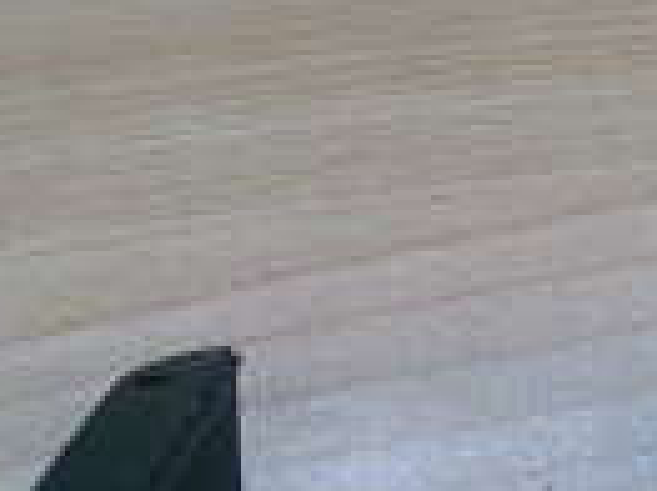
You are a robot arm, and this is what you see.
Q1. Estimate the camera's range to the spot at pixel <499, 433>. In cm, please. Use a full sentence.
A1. Measured from the camera, the spot at pixel <499, 433> is 11 centimeters away.

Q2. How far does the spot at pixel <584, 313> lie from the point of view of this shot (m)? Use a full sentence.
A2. The camera sees the spot at pixel <584, 313> at a depth of 0.12 meters.

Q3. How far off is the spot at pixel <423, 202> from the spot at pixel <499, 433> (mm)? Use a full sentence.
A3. The segment joining the spot at pixel <499, 433> and the spot at pixel <423, 202> has a length of 32 millimeters.

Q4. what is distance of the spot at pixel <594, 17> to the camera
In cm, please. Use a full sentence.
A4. Seen from the camera, the spot at pixel <594, 17> lies at a depth of 15 centimeters.

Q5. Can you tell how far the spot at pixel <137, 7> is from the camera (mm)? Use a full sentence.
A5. From the lens, the spot at pixel <137, 7> is about 156 millimeters away.

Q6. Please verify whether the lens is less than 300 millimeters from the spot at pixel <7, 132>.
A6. yes

